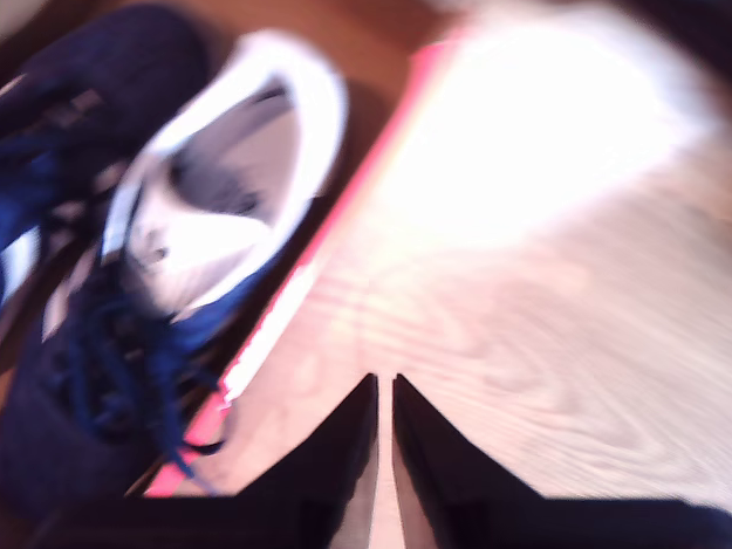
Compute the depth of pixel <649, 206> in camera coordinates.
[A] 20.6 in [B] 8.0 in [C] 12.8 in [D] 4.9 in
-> [C] 12.8 in
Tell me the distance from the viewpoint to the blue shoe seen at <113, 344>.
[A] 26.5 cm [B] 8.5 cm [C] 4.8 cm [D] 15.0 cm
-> [A] 26.5 cm
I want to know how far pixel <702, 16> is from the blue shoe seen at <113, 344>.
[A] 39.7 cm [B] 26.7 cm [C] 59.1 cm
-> [A] 39.7 cm
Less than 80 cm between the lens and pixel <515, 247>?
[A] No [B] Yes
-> [B] Yes
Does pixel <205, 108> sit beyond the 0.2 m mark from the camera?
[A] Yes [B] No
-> [A] Yes
